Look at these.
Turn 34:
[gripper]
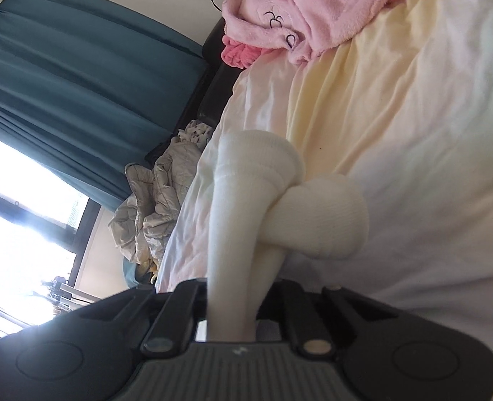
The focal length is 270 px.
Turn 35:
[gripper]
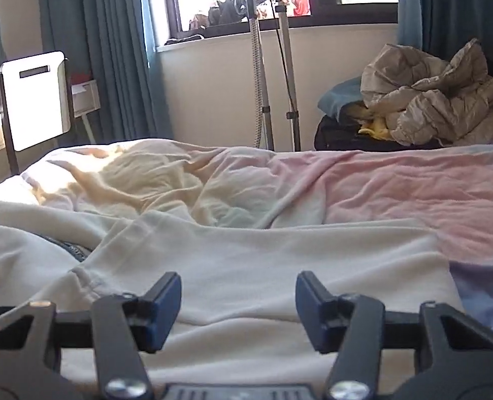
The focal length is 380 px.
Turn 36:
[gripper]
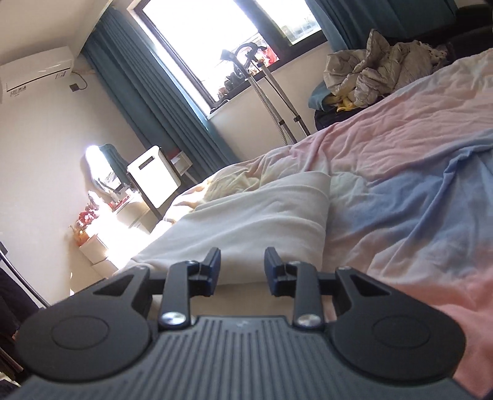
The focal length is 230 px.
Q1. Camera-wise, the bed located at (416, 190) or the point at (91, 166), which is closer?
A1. The bed located at (416, 190) is nearer.

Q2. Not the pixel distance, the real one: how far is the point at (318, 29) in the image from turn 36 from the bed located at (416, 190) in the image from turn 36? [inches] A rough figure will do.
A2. About 68in, straight-line.

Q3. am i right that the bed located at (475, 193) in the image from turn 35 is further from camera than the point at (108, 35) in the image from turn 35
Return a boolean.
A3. False

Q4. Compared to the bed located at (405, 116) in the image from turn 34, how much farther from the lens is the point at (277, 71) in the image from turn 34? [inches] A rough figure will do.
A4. 11in, approximately.

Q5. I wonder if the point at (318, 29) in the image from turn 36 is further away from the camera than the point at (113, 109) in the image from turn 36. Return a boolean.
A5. False

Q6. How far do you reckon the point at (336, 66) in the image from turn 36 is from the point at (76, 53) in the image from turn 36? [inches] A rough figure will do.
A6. Around 95in.

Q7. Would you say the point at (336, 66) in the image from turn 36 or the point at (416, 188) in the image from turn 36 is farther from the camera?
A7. The point at (336, 66) in the image from turn 36 lies farther out.

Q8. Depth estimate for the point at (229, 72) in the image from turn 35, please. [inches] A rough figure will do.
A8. It's about 68in away.

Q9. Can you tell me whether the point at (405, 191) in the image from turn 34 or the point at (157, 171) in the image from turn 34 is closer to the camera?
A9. The point at (405, 191) in the image from turn 34 is nearer the lens.

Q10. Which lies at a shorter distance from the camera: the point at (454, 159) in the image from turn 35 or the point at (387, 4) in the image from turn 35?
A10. It's the point at (454, 159) in the image from turn 35.

